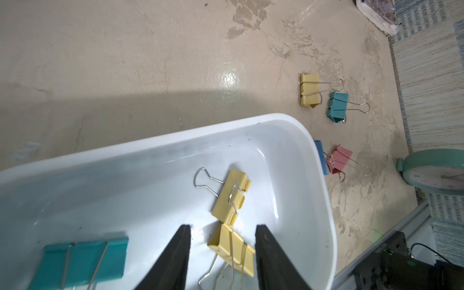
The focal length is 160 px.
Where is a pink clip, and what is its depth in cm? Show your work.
Position in the image: (337, 159)
Edges: (330, 171), (344, 148)
Size in pixels = √((344 − 330)² + (171 − 148)²) = 27 px
True size ≈ 5.1 cm
Depth = focal length × true size ÷ size in pixels = 160 × 5.1 ÷ 27 = 30.2 cm
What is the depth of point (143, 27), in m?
0.17
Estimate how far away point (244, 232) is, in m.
0.18
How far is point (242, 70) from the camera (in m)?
0.22
